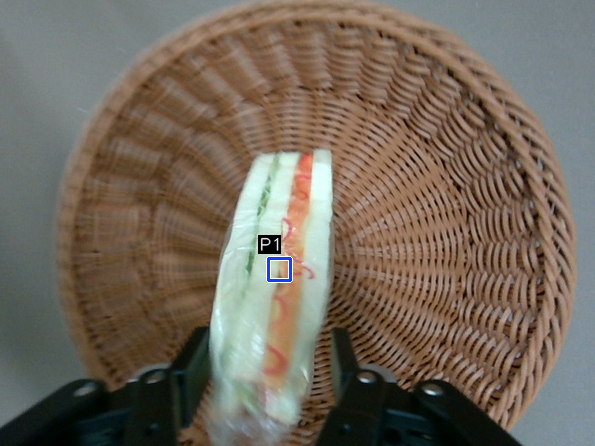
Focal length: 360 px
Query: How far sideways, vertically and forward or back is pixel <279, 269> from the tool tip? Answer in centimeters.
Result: Right 0.3 centimetres, up 3.5 centimetres and back 0.0 centimetres
